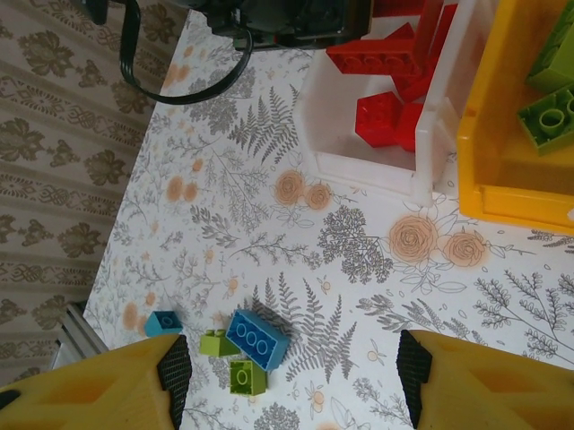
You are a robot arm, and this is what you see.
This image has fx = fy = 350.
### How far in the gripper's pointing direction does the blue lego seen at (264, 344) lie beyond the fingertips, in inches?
7.4 inches

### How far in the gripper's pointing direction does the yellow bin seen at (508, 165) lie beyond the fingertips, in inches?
7.0 inches

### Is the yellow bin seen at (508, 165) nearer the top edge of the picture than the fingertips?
yes

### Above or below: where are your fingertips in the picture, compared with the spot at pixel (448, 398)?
above

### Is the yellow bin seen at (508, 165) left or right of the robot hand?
right

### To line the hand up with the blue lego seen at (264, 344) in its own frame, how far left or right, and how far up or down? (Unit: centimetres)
2.5 centimetres left and 19.0 centimetres down

